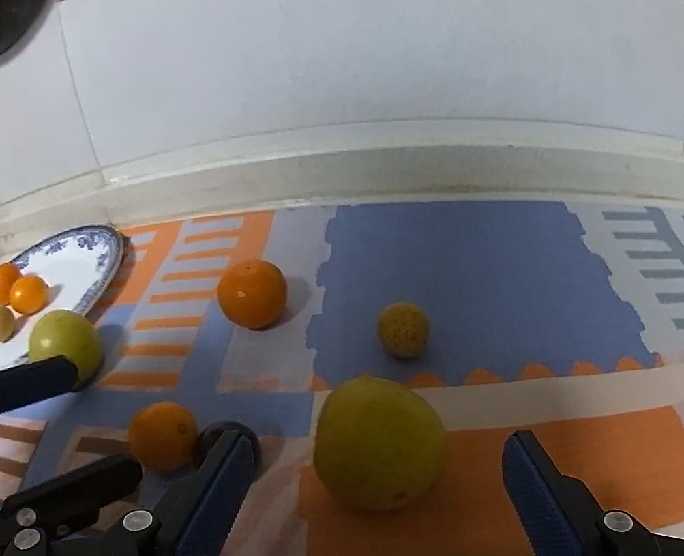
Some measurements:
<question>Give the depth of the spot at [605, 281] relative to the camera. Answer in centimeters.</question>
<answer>Roughly 23.5 cm.</answer>
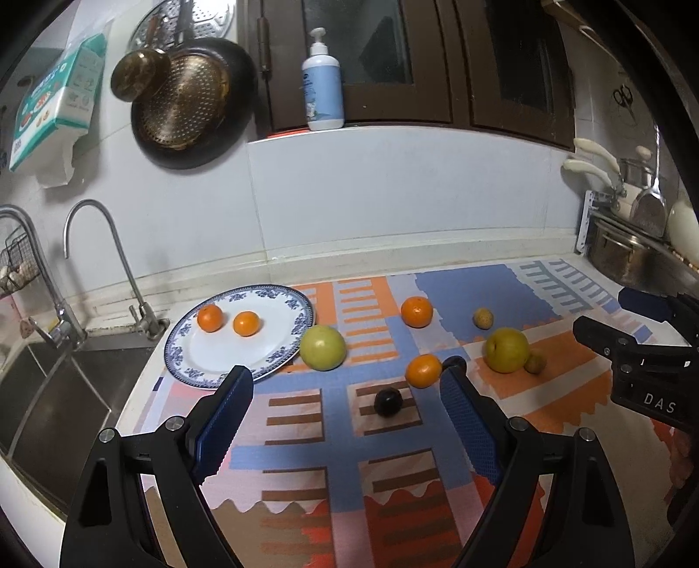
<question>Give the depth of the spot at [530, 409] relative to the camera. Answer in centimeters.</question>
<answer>Roughly 19.8 cm.</answer>
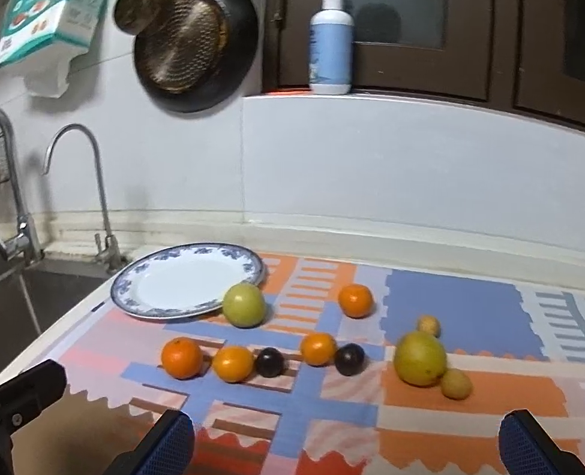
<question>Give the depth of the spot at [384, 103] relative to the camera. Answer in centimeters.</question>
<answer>Roughly 48.5 cm.</answer>
